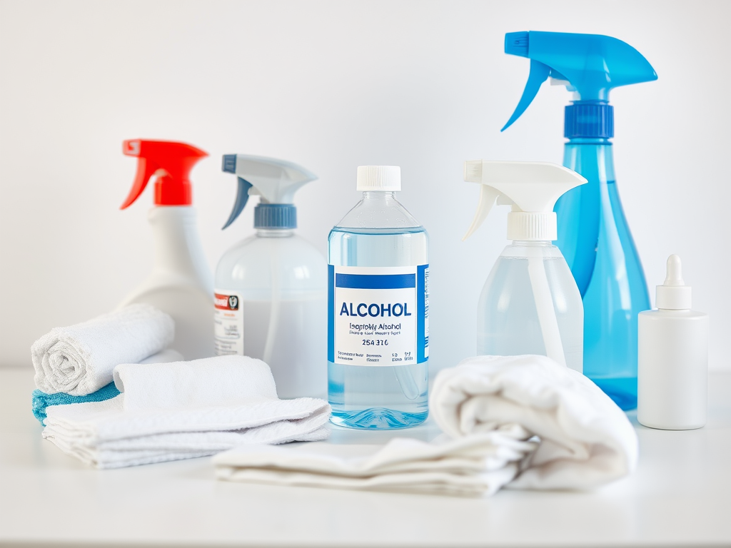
The white spray bottle at x=274, y=281: how wide? No need to be exact. Answer: Around 4 inches, I'd say.
How wide is the clear plastic bottle at x=397, y=300 from the gripper's point of view? No need to be exact. Answer: Maybe 3 inches.
how long the clear plastic bottle at x=397, y=300 in real life
No need to be exact. Answer: 8 inches or so.
which is larger the white folded cloth at x=470, y=437 or the white terry cloth at x=385, y=464 Answer: The white folded cloth, I'd say.
